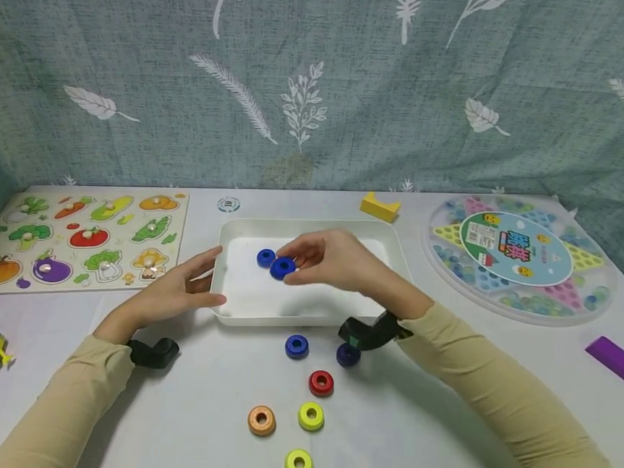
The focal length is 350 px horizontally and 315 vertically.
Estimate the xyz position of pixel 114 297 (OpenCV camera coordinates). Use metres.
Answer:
(-0.266, 0.095, 0.456)

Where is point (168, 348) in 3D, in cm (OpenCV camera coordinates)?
(-16.7, 14.8, 39.9)

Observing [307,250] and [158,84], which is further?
[158,84]

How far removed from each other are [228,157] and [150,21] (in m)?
0.238

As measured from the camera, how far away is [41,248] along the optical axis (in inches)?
19.63

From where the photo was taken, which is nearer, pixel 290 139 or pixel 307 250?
pixel 307 250

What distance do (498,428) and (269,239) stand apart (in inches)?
15.05

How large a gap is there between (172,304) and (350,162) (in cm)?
40.8

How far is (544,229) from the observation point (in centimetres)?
62.0

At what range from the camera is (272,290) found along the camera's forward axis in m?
0.495

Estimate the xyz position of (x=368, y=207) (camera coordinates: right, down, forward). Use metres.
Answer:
(0.098, -0.051, 0.622)

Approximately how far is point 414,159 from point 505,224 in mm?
197

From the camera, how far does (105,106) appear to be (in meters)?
0.527

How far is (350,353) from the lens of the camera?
1.409ft

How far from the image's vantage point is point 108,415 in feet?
1.187

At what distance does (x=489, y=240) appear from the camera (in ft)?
1.923

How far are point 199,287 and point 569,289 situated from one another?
525 mm

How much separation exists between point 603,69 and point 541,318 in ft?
1.353

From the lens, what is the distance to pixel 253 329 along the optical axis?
0.456 meters

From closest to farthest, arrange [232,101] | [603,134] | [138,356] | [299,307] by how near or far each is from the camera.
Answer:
[138,356]
[299,307]
[232,101]
[603,134]

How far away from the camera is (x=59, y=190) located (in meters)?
0.590

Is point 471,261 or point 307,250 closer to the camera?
point 307,250

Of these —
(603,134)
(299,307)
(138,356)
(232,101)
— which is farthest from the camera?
(603,134)
